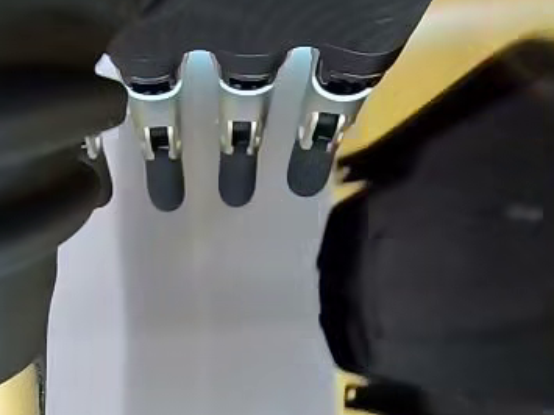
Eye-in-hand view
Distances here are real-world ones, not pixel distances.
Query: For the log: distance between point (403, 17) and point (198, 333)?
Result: 0.503 meters
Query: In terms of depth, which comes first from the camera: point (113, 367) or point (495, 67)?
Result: The closer one is point (495, 67).
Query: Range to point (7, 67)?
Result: Maybe 0.051 meters.
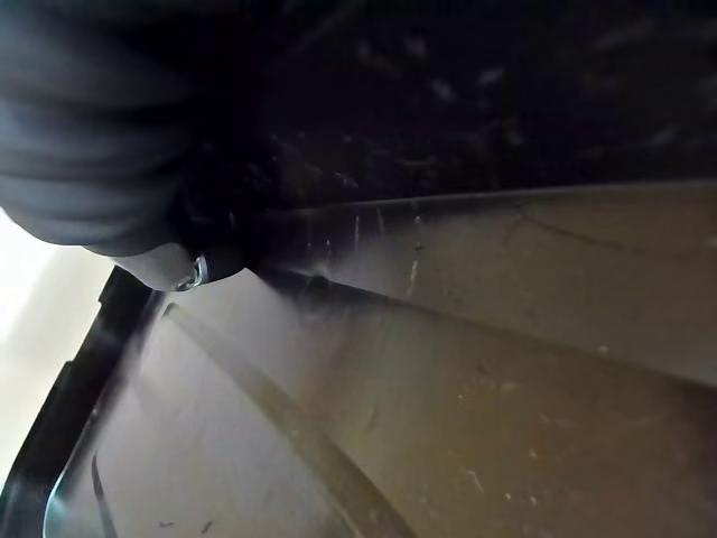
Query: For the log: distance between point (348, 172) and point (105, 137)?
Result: 0.043 meters
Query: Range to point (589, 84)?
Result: Maybe 0.042 meters.
